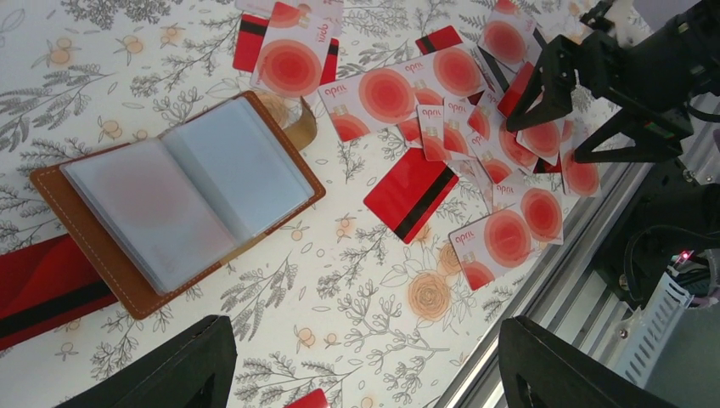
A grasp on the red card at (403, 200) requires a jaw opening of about 53 millimetres.
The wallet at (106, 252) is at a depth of 208 millimetres.
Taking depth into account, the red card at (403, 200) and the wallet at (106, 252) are 216 millimetres apart.
